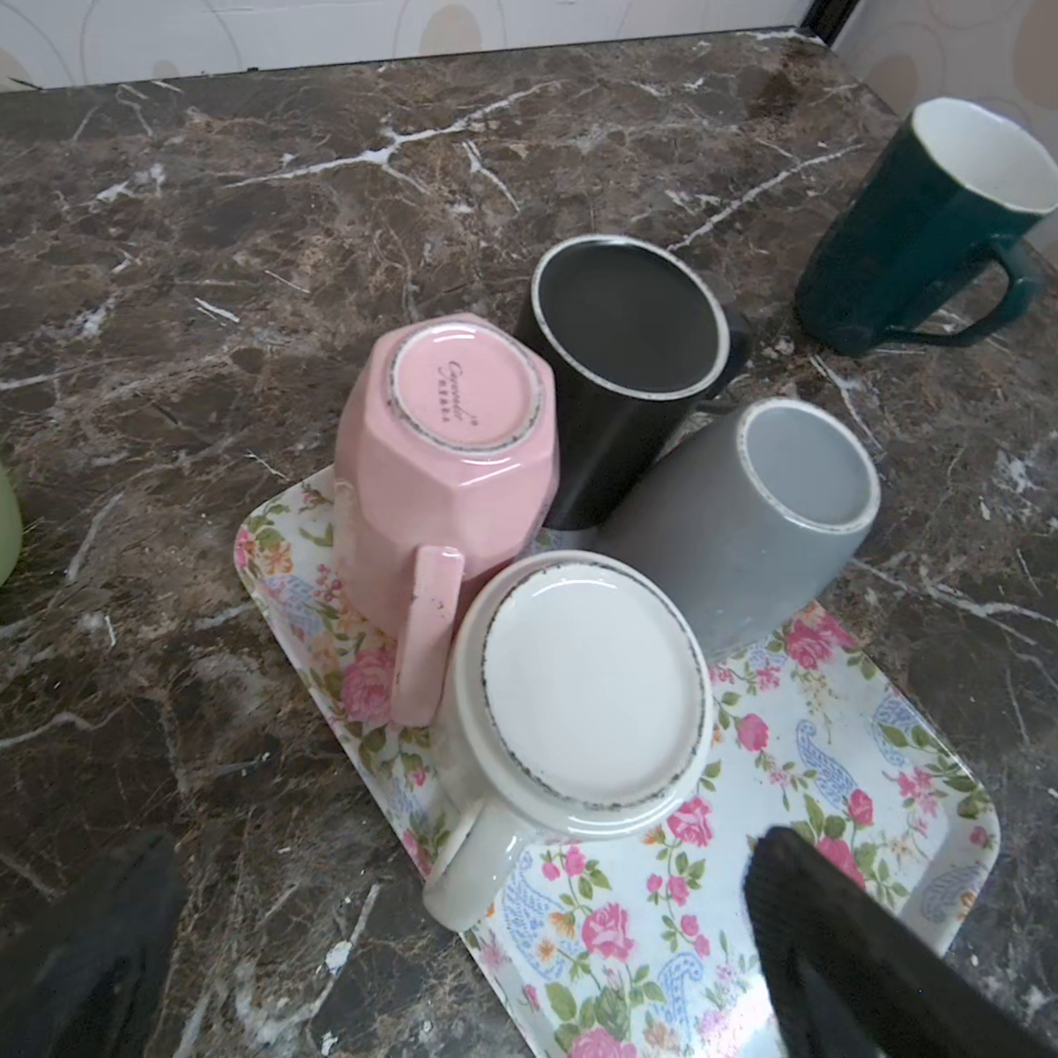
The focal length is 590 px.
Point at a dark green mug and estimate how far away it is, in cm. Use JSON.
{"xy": [965, 182], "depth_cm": 28.6}
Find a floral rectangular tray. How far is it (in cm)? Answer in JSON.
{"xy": [613, 949], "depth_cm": 22.1}
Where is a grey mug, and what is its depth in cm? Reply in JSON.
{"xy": [742, 523], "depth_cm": 19.7}
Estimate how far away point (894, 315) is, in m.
0.347
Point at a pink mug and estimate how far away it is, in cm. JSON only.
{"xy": [448, 424], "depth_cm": 17.3}
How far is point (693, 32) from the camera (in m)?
0.576
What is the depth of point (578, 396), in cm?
21.4
